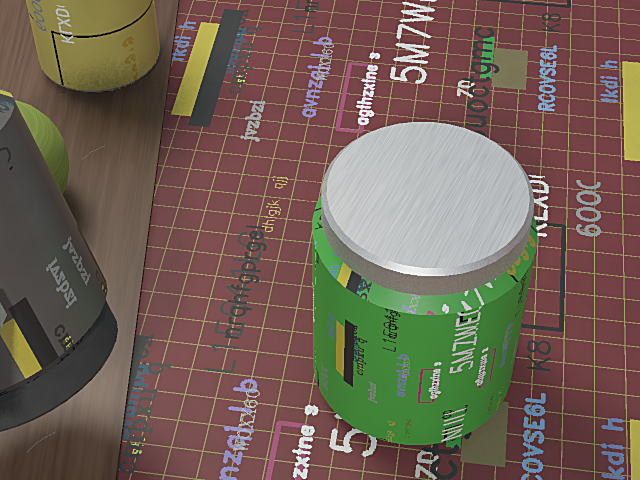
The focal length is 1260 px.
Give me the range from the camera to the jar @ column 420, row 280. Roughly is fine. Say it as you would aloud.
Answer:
eighteen inches
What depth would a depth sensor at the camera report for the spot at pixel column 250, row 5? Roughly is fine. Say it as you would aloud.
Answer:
twenty-nine inches
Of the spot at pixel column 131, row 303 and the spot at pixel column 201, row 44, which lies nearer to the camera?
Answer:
the spot at pixel column 131, row 303
